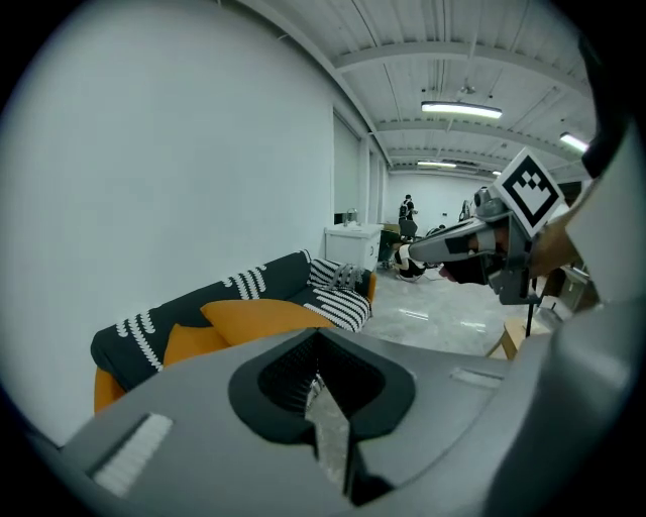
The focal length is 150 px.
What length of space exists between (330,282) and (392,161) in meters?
4.63

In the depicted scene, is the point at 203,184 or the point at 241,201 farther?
the point at 241,201

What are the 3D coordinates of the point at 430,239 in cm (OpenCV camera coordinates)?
(13.2, -2.2, 15.9)

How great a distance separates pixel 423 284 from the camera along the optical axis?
6.647 ft

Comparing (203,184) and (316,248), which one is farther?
(316,248)

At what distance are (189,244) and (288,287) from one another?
2.299ft

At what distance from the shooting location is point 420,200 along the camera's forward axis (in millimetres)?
4119

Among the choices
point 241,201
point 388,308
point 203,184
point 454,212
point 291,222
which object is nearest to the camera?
point 203,184

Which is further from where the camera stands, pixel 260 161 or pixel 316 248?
pixel 316 248

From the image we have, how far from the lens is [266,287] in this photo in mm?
954

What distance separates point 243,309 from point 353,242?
1249mm

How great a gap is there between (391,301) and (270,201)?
5.448ft

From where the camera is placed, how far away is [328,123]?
1.38 meters

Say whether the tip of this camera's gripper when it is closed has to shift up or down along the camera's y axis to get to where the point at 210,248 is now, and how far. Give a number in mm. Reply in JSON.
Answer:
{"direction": "up", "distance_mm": 101}

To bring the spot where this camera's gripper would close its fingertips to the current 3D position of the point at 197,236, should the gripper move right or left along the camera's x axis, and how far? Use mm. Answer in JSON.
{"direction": "left", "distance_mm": 625}

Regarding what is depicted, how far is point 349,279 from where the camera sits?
1173 mm

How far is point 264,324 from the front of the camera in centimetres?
47.1

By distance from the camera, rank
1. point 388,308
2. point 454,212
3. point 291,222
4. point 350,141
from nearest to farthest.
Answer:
point 291,222 < point 388,308 < point 350,141 < point 454,212

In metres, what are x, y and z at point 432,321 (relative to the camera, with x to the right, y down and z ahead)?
(1.137, 0.651, 1.274)

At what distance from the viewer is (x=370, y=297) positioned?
1.15 m

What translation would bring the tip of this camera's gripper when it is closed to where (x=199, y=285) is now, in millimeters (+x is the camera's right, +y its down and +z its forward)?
(-644, 91, 555)

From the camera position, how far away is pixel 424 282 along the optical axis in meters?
2.09

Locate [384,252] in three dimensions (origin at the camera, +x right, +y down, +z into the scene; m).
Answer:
(1.050, -0.082, 2.406)

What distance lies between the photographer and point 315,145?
1277 mm

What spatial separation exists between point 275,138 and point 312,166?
475 millimetres

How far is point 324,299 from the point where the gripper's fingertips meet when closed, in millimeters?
1011

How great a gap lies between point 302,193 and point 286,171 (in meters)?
0.25
